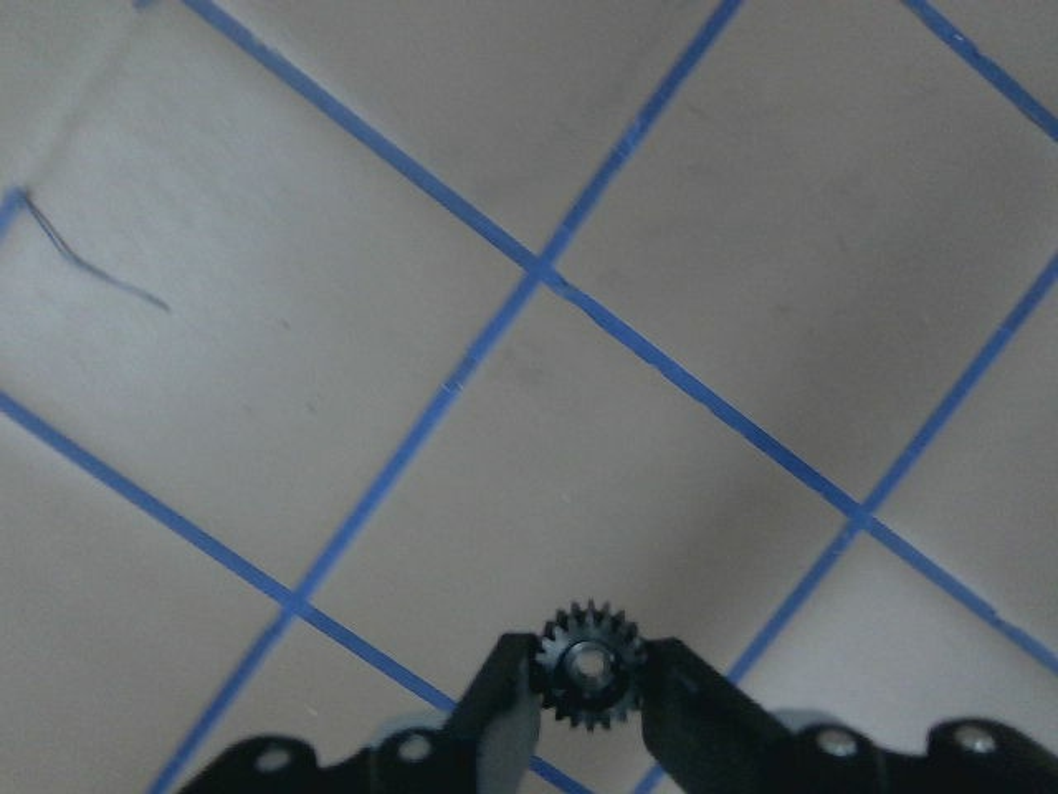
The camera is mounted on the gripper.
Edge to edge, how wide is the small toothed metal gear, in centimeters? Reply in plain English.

The physical width of the small toothed metal gear comes out to 1.9 cm.

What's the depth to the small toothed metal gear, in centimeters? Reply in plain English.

The small toothed metal gear has a depth from the camera of 14.7 cm.

